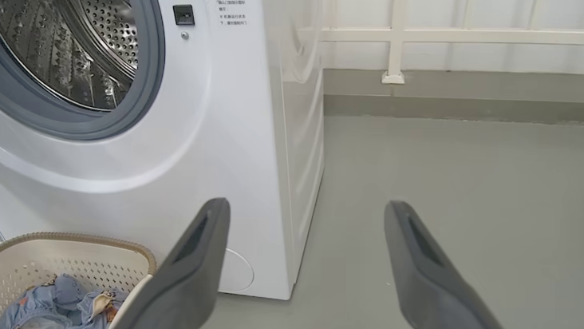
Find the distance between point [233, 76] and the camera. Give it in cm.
42.7
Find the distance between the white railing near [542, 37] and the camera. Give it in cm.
106.6
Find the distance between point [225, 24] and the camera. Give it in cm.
39.7
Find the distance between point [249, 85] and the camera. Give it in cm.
42.9
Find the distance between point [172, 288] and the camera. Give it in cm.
8.1
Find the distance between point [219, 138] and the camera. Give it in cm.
47.6
